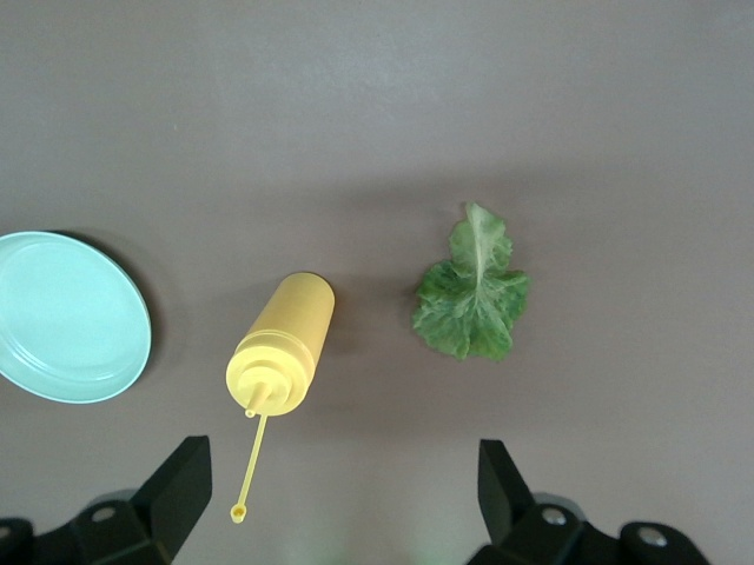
Estimate, in the real 3D scene, the distance from the bottle located at (x=283, y=341) to the leaf located at (x=471, y=294). I need it in mm. Tell me briefly. -> I'd say 208mm.
how wide the leaf is in mm? Tell me briefly. -> Probably around 108mm.
How far from the camera would you say the bottle is in mm? Tell me briefly. -> 343mm, roughly.
What depth does the camera see the leaf at in mm? Tell me briefly. -> That's 464mm.
